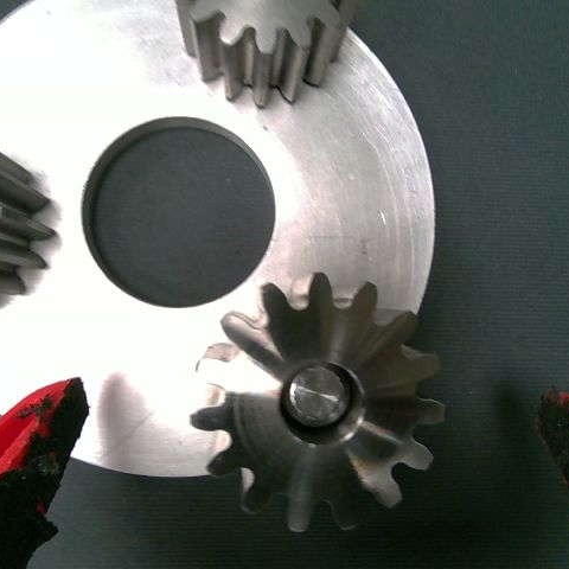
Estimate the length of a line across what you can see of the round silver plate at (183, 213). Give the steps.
Actual size ≈ 10.9 cm
Edge pixels: (177, 476), (188, 56)
Apparent size = √((188 − 177)² + (476 − 56)²) = 420 px
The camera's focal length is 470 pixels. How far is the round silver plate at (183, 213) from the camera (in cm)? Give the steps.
Distance from the camera = focal length × actual size ÷ apparent size = 470 × 10.9 ÷ 420 = 12.2 cm
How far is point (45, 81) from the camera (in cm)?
11.7
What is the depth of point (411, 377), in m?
0.087
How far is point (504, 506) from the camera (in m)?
0.130
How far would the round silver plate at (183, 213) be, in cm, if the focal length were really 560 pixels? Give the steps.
Distance from the camera = focal length × actual size ÷ apparent size = 560 × 10.9 ÷ 420 = 14.5 cm
